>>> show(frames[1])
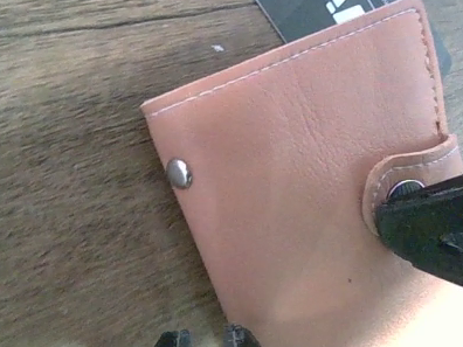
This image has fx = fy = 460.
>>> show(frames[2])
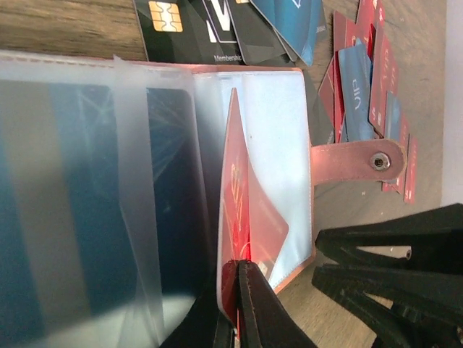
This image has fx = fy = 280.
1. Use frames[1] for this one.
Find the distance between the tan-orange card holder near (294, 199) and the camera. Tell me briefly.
Roughly 10.2 cm from the viewpoint.
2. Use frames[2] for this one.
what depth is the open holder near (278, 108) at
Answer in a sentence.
The depth is 11.5 cm.
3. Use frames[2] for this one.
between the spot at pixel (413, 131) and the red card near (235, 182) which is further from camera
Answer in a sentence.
The more distant is the spot at pixel (413, 131).
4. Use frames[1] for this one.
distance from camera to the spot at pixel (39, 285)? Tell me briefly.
Looks like 8.8 cm.
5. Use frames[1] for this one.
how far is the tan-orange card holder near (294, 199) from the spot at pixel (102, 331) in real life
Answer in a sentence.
I get 5.0 cm.
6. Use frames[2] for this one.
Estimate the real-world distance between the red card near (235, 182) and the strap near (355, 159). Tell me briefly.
Roughly 8.4 cm.
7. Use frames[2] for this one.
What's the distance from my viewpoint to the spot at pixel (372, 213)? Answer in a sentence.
That's 25.2 cm.
